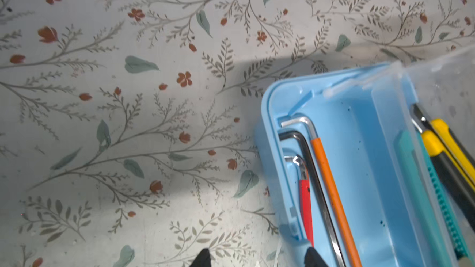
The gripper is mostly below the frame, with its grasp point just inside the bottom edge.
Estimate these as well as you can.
Operator: How far do I shift left or right to line up with the yellow-and-black utility knife seen at <441, 144> in centimetres? Round it.
Robot: Right by 16 cm
Operator: How should the TCP move vertically in its camera image, up or down, to point straight at the yellow-and-black utility knife seen at <441, 144>?
Robot: Up
Operator: How far ahead of the fingertips is the yellow-and-black utility knife seen at <441, 144>, measured along the gripper's pointing direction in centimetres? Round it.
Robot: 8 cm
